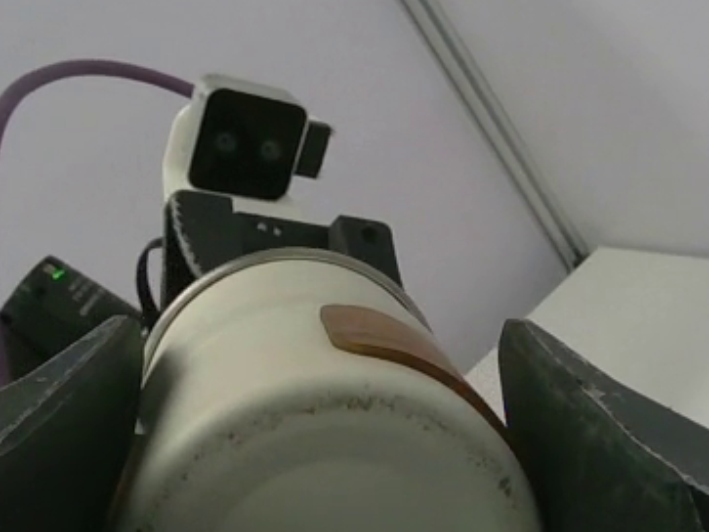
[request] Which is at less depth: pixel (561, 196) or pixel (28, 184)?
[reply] pixel (28, 184)
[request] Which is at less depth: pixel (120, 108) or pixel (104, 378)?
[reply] pixel (104, 378)
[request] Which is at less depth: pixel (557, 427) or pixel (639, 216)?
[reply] pixel (557, 427)
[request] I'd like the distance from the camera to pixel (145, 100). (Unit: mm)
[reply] 797
